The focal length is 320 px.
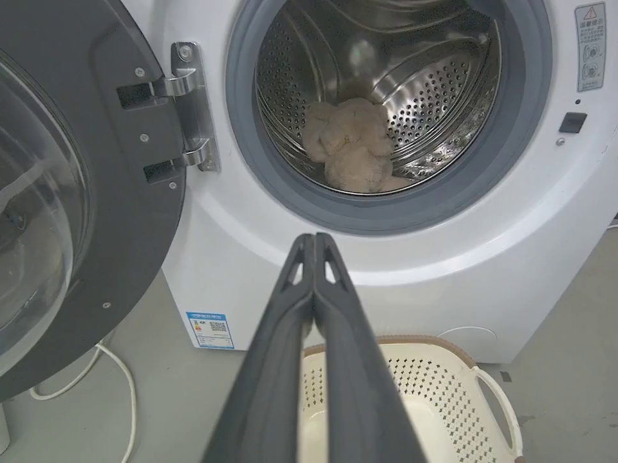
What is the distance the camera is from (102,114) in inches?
10.51

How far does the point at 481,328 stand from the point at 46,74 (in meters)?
0.626

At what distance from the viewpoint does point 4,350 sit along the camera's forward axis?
24.9 cm

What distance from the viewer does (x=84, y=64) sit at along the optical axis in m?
0.243

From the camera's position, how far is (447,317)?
499 millimetres

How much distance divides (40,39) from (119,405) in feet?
1.915

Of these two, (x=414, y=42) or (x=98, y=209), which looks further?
(x=414, y=42)

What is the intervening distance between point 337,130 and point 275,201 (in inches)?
10.41

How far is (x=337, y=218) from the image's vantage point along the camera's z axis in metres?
0.427

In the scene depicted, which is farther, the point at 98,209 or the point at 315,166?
the point at 315,166

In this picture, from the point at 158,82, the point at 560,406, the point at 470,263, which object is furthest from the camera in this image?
the point at 560,406

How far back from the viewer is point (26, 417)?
0.553 m

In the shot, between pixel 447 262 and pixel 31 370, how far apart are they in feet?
1.682

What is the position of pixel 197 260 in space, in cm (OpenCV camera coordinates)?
(-16.5, 4.3, 46.9)

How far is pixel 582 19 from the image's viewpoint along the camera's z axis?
26.1 cm

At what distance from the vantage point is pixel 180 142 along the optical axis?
0.321m

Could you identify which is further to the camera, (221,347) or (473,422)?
(221,347)

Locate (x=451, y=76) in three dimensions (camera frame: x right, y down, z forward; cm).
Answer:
(30.4, -33.3, 65.0)

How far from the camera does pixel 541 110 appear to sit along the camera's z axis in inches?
12.31

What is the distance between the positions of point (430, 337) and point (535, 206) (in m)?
0.244

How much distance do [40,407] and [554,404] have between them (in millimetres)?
927

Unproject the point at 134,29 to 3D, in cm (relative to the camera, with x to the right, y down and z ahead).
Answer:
(-14.8, -17.0, 26.1)

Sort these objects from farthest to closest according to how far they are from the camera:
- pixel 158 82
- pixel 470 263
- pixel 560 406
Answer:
pixel 560 406
pixel 470 263
pixel 158 82
